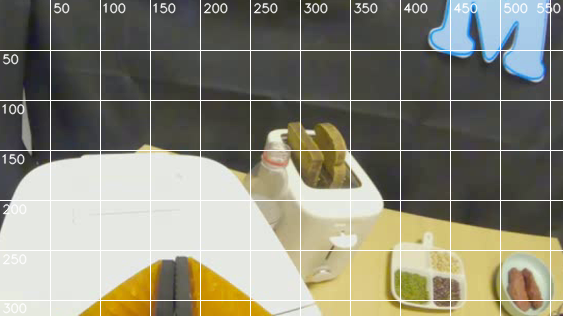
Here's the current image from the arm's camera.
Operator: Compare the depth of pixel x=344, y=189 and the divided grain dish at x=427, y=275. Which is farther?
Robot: The divided grain dish at x=427, y=275 is more distant.
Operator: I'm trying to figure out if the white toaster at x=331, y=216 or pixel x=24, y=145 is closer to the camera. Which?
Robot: The white toaster at x=331, y=216, I think.
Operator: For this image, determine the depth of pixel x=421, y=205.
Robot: That's 88.1 cm.
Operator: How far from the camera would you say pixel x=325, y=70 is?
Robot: About 69.7 cm from the camera.
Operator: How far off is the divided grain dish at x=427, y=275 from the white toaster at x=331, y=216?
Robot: I get 30.1 cm.
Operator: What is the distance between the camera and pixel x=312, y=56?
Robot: Pixel x=312, y=56 sits about 68.0 cm away.
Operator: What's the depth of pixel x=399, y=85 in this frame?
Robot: It's roughly 70.6 cm from the lens.
